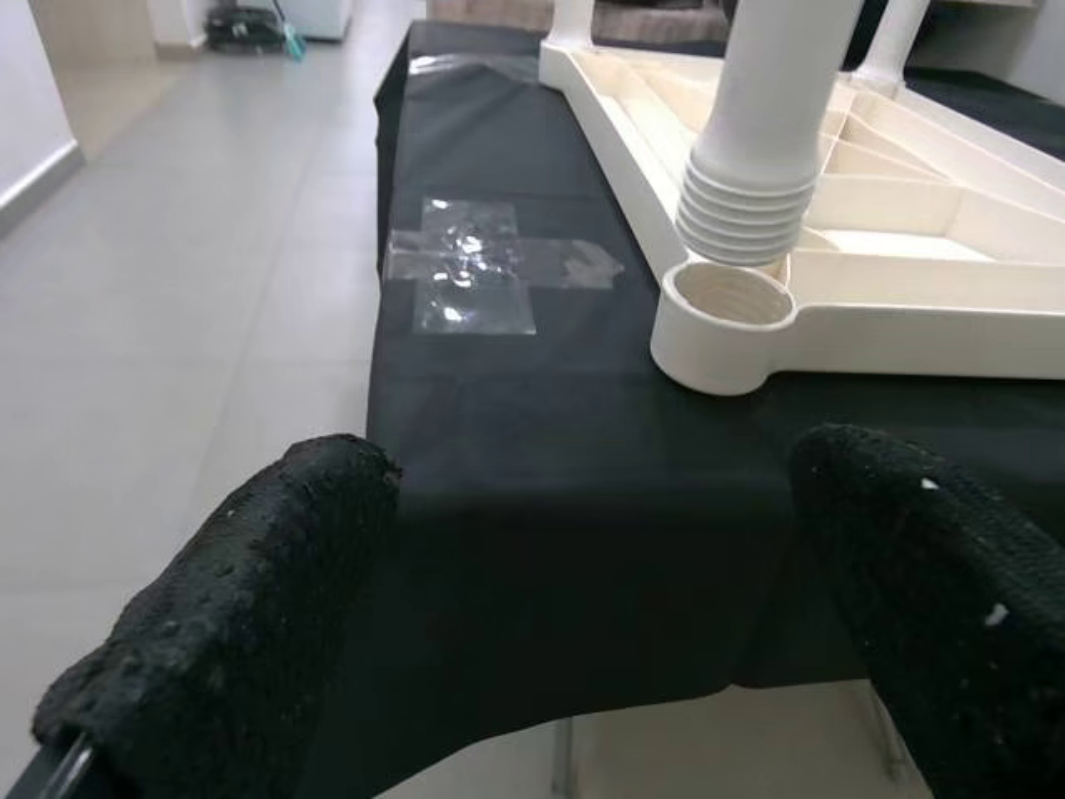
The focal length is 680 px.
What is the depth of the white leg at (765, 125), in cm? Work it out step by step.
Physical size: about 3.9 cm
Edge pixels: (712, 111), (815, 138)
Size in the image = sqrt((815 - 712)^2 + (138 - 111)^2) = 106 px
Distance = focal length * physical size / size in the image = 680 * 3.9 / 106 = 25.0 cm
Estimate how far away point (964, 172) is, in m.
0.492
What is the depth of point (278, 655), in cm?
6.6
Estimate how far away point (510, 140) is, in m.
0.525
